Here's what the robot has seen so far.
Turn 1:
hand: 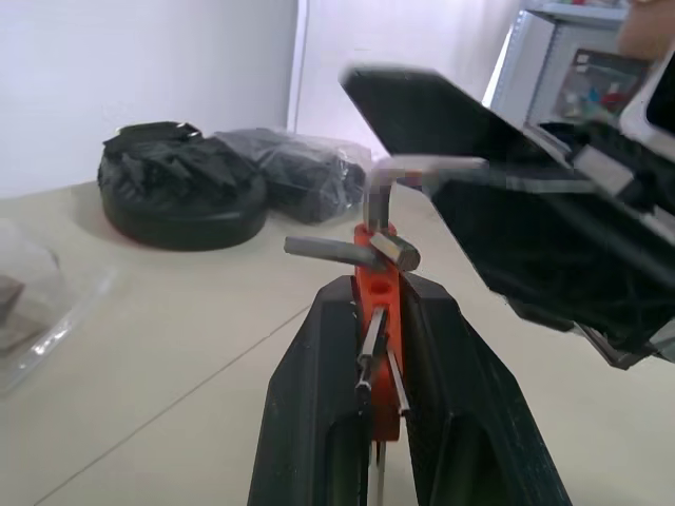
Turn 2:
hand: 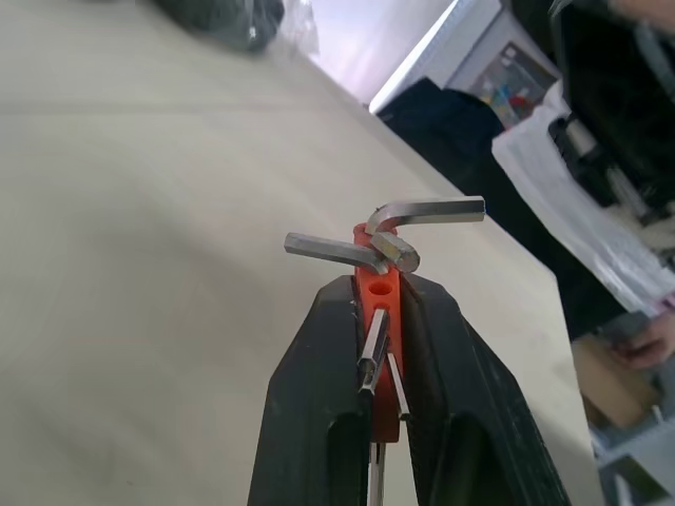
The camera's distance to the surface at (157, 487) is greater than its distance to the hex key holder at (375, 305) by 3.3 centimetres.
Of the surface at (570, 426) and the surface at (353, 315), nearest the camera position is the surface at (353, 315).
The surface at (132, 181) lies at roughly 20.3 centimetres from the camera.
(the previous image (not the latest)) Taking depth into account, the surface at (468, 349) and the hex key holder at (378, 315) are 1.7 centimetres apart.
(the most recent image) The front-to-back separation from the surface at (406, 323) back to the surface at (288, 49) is 44.7 centimetres.
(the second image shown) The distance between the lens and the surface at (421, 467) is 6.9 centimetres.
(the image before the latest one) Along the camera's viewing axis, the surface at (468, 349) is 6.6 centimetres out.
